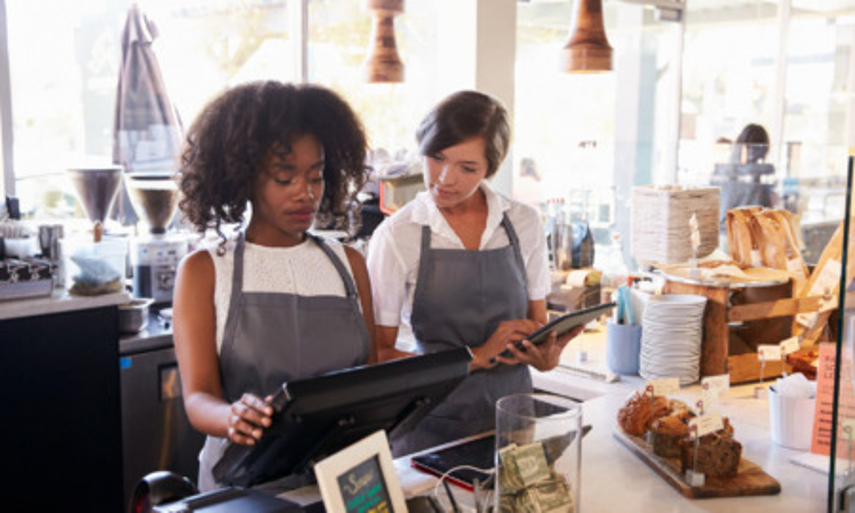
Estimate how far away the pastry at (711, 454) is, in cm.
182.1
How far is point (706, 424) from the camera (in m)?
1.825
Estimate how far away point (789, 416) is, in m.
2.094
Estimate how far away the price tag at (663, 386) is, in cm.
202.5
